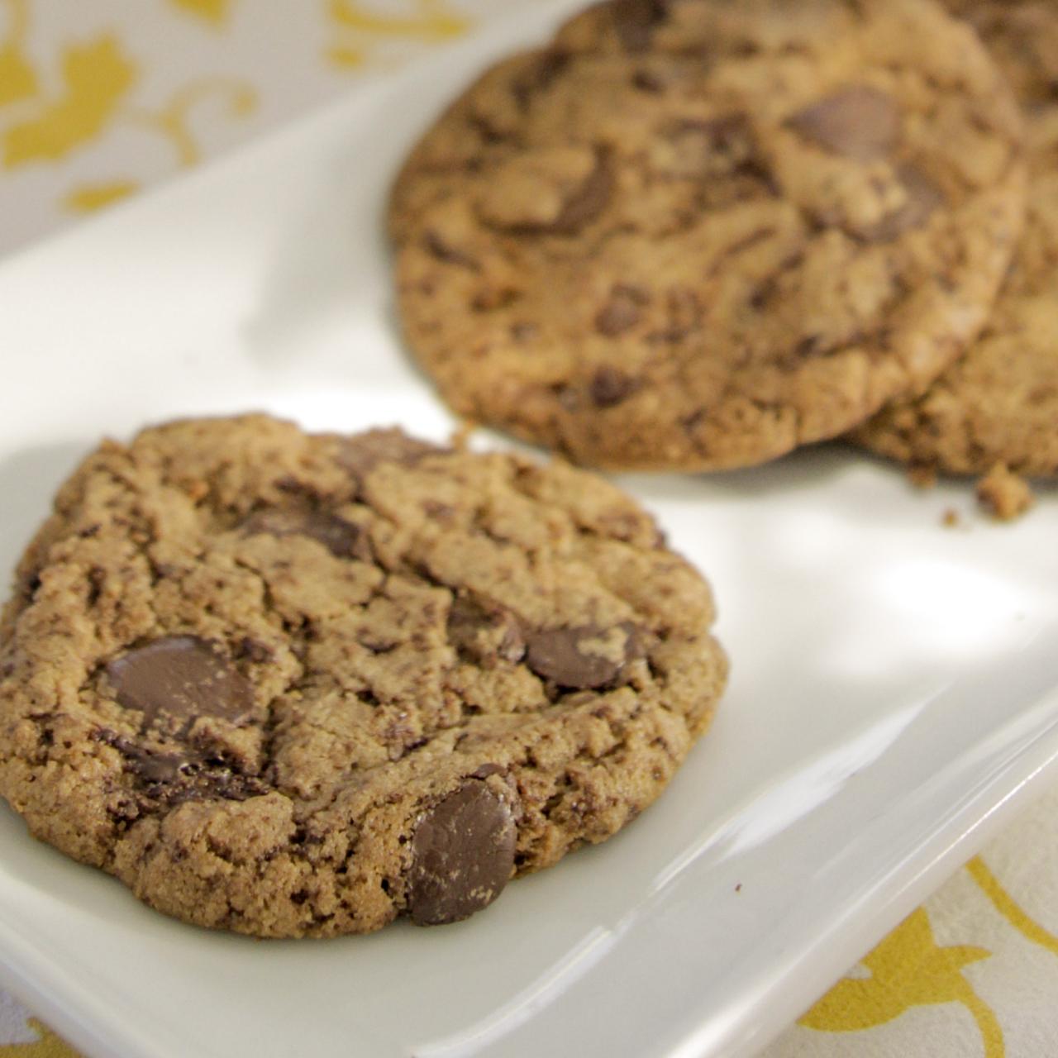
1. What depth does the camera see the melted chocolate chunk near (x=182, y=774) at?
23.6 centimeters.
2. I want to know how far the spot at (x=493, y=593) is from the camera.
25.7 centimeters.
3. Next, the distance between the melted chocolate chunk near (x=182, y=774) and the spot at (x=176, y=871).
1.2 centimeters.
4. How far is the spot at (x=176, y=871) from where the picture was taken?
23.0 centimeters.
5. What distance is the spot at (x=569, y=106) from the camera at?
31.2 centimeters.
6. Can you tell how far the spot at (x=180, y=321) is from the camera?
30.1 centimeters.
